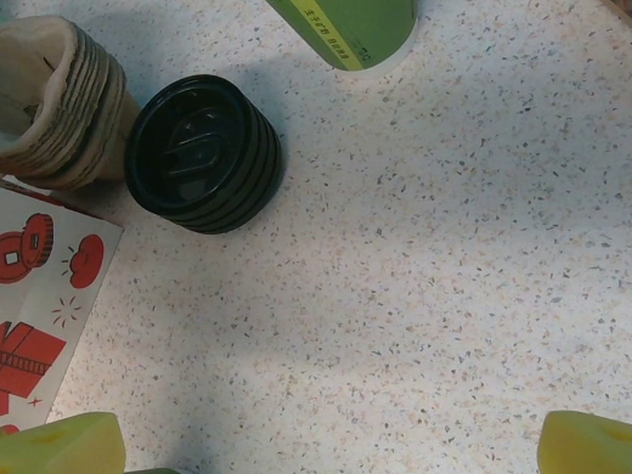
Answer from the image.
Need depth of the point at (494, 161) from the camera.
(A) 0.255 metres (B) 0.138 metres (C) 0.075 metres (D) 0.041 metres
A
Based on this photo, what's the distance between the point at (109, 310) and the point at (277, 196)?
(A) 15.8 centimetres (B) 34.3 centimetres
A
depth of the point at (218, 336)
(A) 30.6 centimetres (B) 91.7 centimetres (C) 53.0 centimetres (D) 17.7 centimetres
A
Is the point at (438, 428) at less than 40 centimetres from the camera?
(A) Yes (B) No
A
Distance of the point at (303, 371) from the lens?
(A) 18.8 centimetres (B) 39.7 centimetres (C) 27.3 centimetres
C
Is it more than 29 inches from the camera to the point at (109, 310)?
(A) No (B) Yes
A
